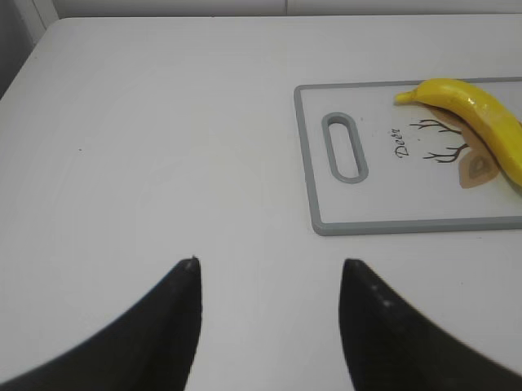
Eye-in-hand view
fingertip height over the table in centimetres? The tool tip's height over the table is 22 centimetres.
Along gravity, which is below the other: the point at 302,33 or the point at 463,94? The one that's lower is the point at 302,33.
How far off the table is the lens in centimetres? The camera is 34 centimetres above the table.
